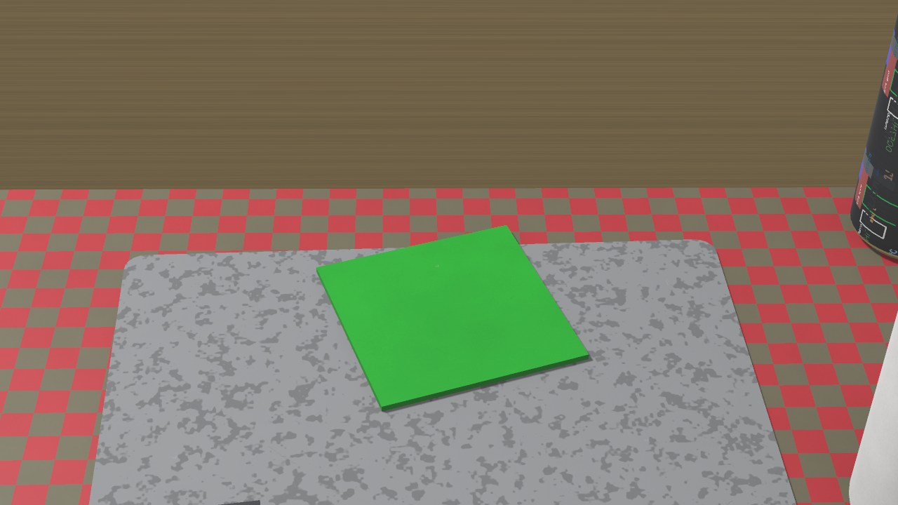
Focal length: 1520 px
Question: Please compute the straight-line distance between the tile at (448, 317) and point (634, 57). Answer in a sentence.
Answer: The tile at (448, 317) and point (634, 57) sit about 50.3 centimetres from each other.

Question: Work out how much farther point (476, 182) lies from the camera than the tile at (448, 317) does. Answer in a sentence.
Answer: The difference in camera distance, point (476, 182) minus the tile at (448, 317), is 52.4 centimetres.

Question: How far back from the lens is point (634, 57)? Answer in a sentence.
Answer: Point (634, 57) has a depth from the camera of 108.8 centimetres.

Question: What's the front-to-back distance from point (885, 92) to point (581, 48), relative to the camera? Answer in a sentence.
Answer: In this image, point (581, 48) is behind point (885, 92) by roughly 44.5 centimetres.

